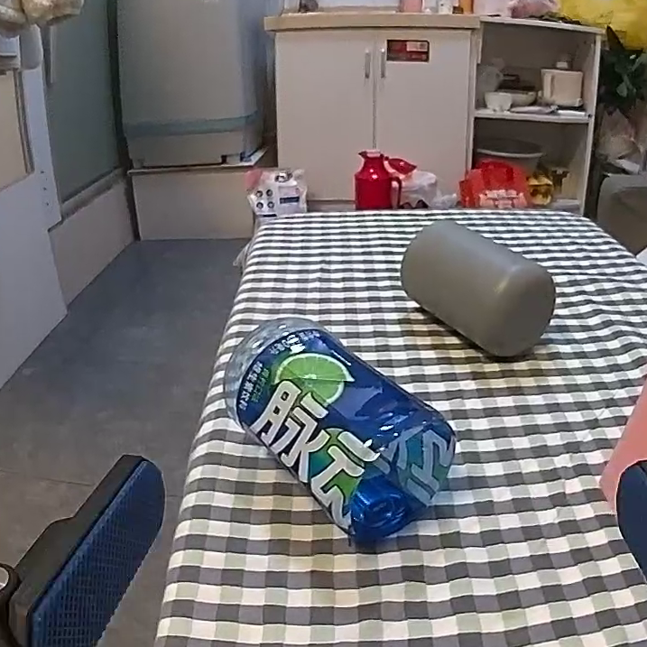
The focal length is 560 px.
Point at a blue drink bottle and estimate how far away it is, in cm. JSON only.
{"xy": [339, 432], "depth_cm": 22.4}
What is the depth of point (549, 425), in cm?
31.8
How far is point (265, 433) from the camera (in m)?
0.255
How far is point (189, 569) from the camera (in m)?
0.221
